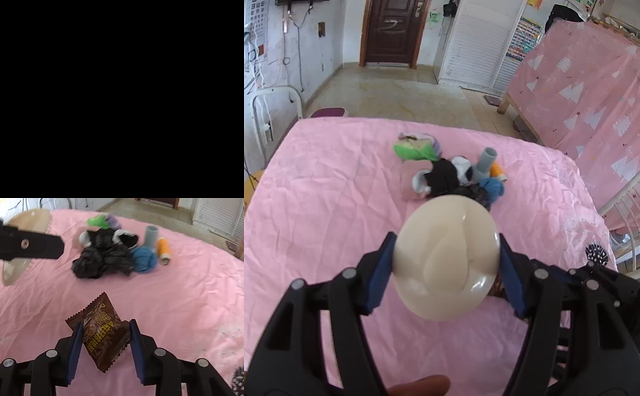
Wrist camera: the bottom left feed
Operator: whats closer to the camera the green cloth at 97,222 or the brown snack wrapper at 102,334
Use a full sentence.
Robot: Of the two, the green cloth at 97,222 and the brown snack wrapper at 102,334, the one nearest the camera is the brown snack wrapper.
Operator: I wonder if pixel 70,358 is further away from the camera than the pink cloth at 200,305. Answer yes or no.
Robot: no
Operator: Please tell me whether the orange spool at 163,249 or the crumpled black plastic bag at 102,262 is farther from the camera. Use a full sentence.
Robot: Of the orange spool at 163,249 and the crumpled black plastic bag at 102,262, the one sitting further away is the orange spool.
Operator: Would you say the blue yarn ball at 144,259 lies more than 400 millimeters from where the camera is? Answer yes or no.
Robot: no
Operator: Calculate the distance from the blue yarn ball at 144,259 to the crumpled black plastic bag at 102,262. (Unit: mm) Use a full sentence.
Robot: The 3D distance between the blue yarn ball at 144,259 and the crumpled black plastic bag at 102,262 comes to 54 millimeters.
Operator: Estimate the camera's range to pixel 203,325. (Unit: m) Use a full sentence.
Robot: Pixel 203,325 sits 0.15 meters from the camera.
